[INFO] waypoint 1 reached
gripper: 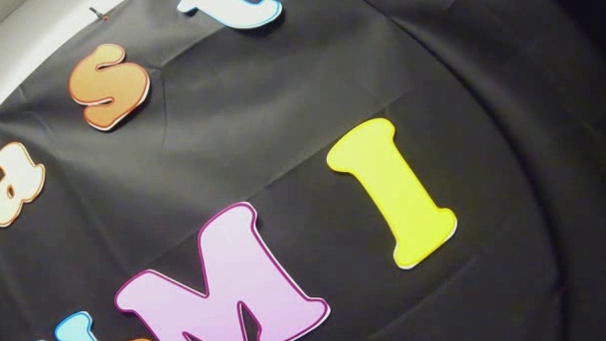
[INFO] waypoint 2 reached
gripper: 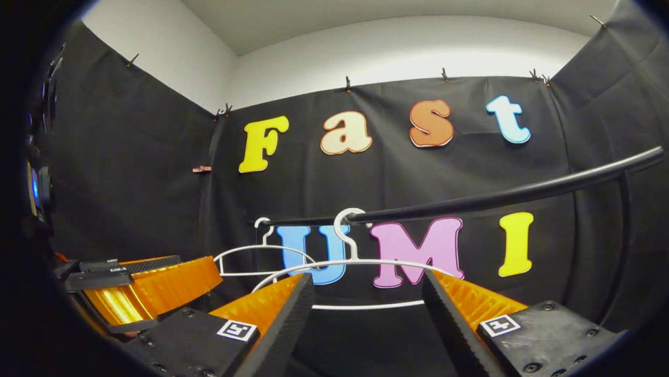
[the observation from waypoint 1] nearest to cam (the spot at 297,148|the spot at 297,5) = spot at 297,148
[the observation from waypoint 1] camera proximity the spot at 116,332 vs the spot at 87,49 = spot at 116,332
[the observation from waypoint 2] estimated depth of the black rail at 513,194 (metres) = 0.17
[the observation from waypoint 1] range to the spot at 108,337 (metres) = 0.48
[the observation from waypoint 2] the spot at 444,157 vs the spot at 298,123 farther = spot at 298,123
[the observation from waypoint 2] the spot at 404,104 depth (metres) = 0.98
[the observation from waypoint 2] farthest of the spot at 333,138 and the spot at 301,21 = spot at 301,21
